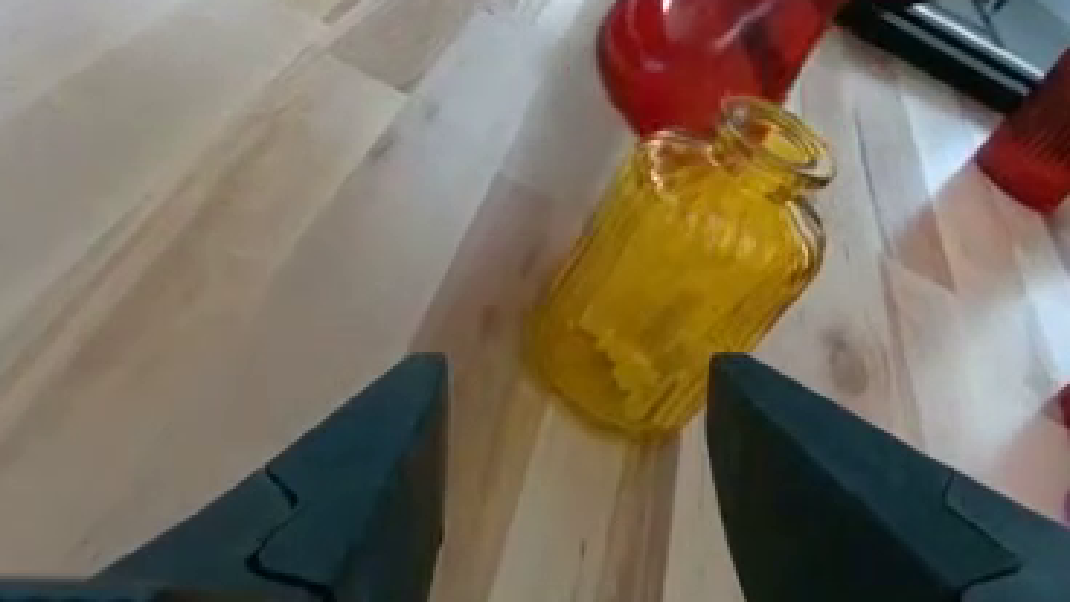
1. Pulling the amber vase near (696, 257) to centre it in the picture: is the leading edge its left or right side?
left
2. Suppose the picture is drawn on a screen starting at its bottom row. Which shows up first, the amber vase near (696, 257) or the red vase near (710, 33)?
the amber vase
